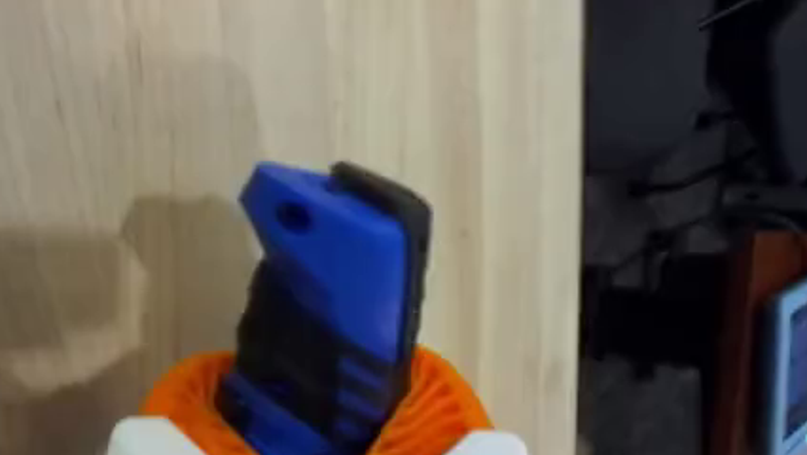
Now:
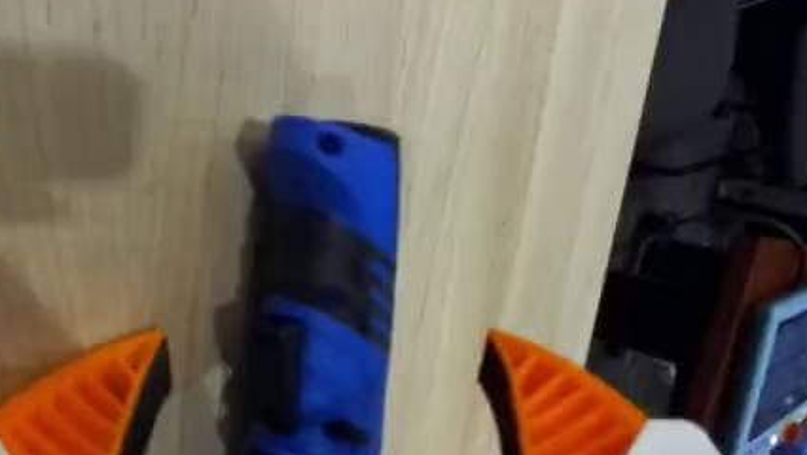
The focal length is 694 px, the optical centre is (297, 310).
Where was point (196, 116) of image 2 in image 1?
[154, 169]
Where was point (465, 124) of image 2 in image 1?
[407, 150]
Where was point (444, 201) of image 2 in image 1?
hidden
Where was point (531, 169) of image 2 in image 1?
[481, 185]
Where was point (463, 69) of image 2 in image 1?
[396, 103]
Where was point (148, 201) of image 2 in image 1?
[121, 247]
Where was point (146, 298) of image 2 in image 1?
[131, 333]
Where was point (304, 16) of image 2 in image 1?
[239, 74]
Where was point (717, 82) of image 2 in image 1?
[695, 95]
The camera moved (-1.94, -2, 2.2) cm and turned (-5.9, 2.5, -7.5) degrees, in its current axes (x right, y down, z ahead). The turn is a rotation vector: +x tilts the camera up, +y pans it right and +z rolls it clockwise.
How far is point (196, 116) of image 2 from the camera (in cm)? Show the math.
In image 1: (154, 169)
Lens distortion: small
With the camera's turn undone = (154, 169) rotated by (5.9, -2.5, 7.5) degrees = (143, 71)
Disparity in x = 143 - 196 = -53 px
Pixels from centre = 143 - 297 = -154 px
Depth = (focal length * move right - pixels from centre * move ahead) / disparity = (694 * (-1.94) - (-154) * 2.2) / (-53) = (-1346.36 - (-338.8)) / (-53) = -1007.56 / (-53) = 19.0 cm
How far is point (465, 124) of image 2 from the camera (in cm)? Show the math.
In image 1: (407, 150)
Lens distortion: small
With the camera's turn undone = (407, 150) rotated by (5.9, -2.5, 7.5) degrees = (404, 88)
Disparity in x = 404 - 465 = -61 px
Pixels from centre = 404 - 297 = 107 px
Depth = (focal length * move right - pixels from centre * move ahead) / disparity = (694 * (-1.94) - 107 * 2.2) / (-61) = (-1346.36 - 235.4) / (-61) = -1581.76 / (-61) = 25.9 cm
